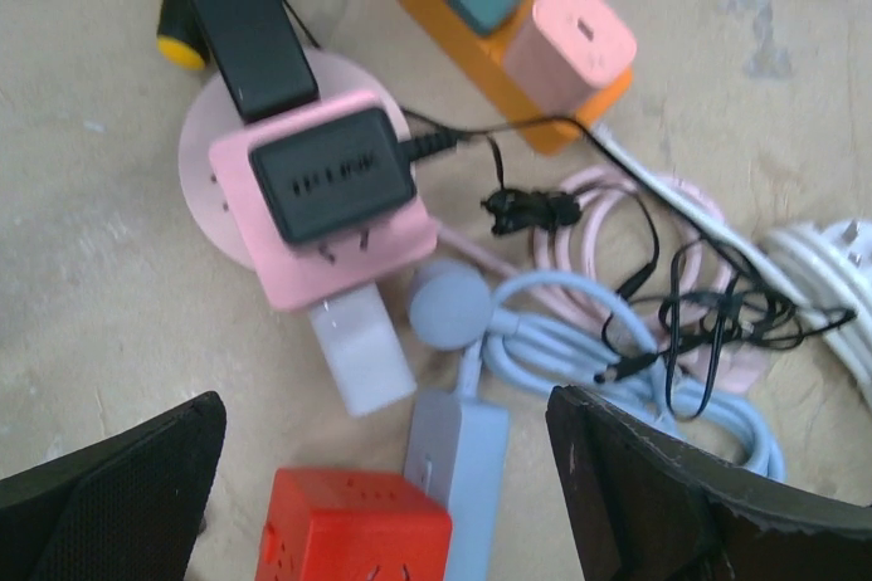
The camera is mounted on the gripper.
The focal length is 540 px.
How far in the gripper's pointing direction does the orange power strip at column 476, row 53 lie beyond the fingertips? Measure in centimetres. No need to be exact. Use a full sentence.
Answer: The along-axis distance from the fingertips to the orange power strip at column 476, row 53 works out to 17 centimetres.
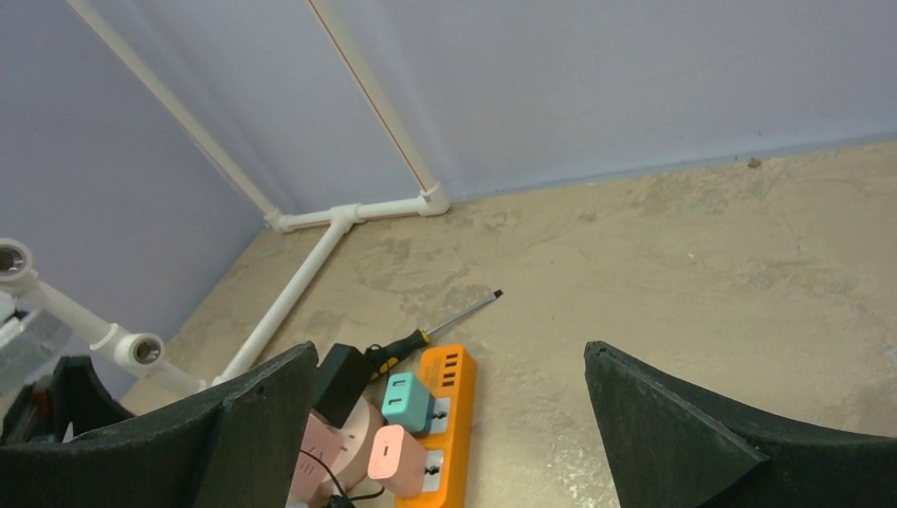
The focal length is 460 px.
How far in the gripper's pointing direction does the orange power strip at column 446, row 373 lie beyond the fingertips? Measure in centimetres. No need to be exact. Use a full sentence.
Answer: The along-axis distance from the fingertips to the orange power strip at column 446, row 373 works out to 14 centimetres.
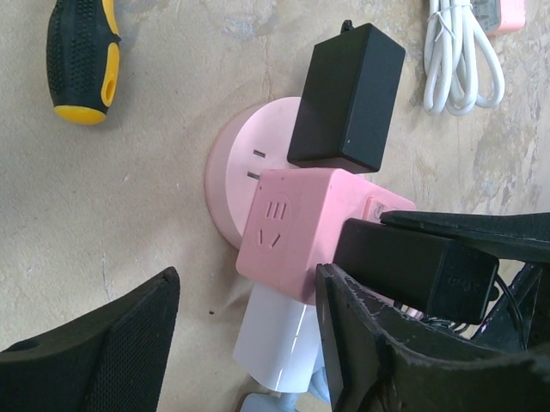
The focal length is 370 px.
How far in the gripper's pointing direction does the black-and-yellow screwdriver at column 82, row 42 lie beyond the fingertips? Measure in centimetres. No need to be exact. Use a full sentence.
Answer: The along-axis distance from the fingertips to the black-and-yellow screwdriver at column 82, row 42 works out to 7 centimetres.
